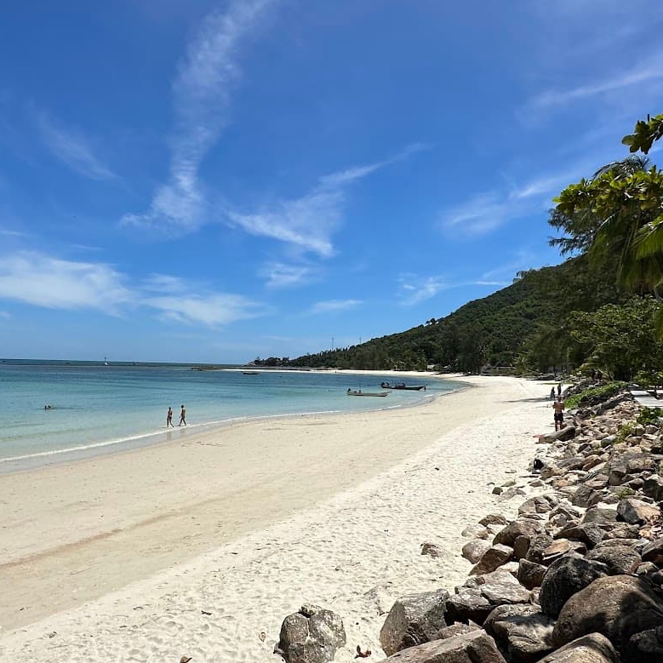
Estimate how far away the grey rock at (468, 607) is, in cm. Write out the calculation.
Edge pixels: (446, 605), (495, 605)
True size ≈ 38.5 cm
Size in pixels = 495 − 446 = 49 px
Focal length ≈ 550 px
Depth = focal length × true size / size in pixels = 550 × 38.5 / 49 = 432.1 cm
